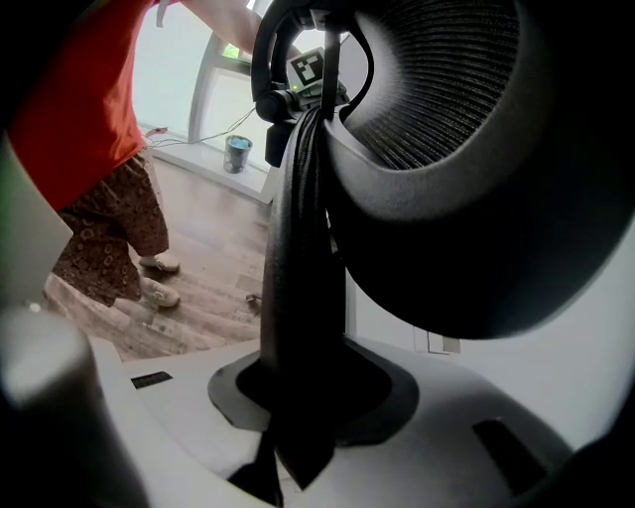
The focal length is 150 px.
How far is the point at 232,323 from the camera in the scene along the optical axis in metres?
0.76

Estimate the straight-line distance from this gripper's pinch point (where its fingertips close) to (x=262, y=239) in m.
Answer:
1.13

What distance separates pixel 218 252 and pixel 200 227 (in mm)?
246

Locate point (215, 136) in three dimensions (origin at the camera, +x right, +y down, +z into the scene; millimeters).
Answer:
(-1008, -1176, 1087)

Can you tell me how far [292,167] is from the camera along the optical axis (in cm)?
8.7

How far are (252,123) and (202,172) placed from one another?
2.084 feet

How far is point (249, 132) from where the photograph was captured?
111.3 cm

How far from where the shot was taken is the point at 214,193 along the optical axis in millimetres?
1085

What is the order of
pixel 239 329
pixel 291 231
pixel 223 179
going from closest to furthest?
pixel 291 231 < pixel 239 329 < pixel 223 179

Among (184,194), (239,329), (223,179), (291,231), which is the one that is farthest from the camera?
(223,179)

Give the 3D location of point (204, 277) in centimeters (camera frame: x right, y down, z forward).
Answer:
(-69.0, 13.9, 79.0)

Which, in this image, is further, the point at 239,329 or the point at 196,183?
the point at 196,183

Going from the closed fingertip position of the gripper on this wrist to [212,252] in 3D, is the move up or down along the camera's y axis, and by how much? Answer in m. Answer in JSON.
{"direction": "up", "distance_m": 0.068}

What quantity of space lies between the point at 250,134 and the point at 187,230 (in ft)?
3.44

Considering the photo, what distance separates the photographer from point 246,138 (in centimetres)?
106.4

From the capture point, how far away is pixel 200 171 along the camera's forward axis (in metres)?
1.04

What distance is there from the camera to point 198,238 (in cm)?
86.8

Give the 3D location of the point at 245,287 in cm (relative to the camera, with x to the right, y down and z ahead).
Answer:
(-46.3, 21.0, 90.2)

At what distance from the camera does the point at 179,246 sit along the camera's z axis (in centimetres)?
77.4

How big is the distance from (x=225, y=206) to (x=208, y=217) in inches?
6.93

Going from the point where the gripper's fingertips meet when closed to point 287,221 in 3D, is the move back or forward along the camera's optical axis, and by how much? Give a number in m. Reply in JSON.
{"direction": "back", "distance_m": 0.028}

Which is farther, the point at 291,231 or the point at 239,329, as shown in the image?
the point at 239,329

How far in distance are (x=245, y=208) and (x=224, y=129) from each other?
0.86m

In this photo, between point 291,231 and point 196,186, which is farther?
point 196,186

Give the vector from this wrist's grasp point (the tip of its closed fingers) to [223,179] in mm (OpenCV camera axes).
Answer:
(-826, -727, 1020)

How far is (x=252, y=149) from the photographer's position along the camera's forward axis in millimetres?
1222

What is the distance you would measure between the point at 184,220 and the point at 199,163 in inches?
23.70
